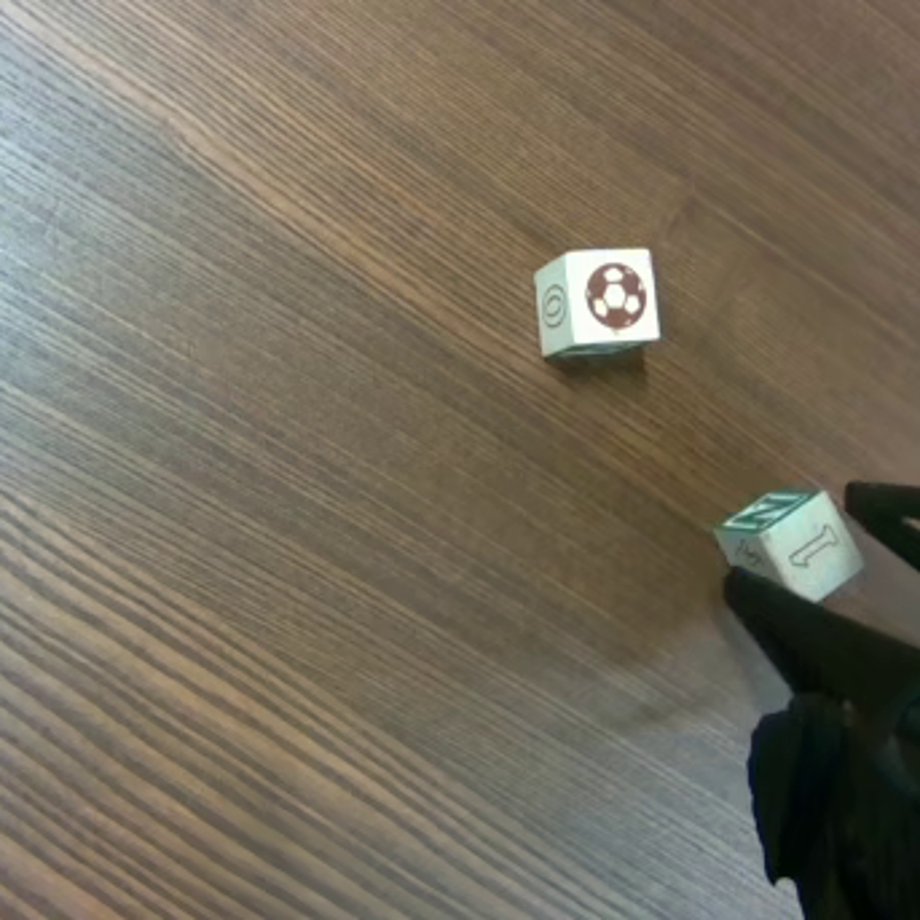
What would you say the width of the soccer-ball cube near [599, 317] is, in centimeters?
3.6 cm
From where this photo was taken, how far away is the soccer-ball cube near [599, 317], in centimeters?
27.7 cm
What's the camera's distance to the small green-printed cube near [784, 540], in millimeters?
285 mm
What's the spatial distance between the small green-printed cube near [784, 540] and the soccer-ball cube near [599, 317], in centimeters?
9.6 cm
